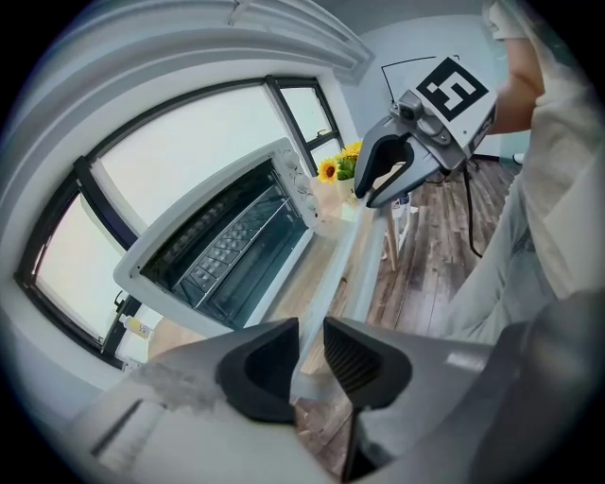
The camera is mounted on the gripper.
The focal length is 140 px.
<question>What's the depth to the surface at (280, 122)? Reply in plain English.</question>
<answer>The depth is 1.141 metres.</answer>
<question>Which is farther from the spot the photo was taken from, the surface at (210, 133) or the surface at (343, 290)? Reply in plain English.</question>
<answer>It would be the surface at (210, 133).</answer>
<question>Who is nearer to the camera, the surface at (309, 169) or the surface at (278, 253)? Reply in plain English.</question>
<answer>It's the surface at (278, 253).</answer>
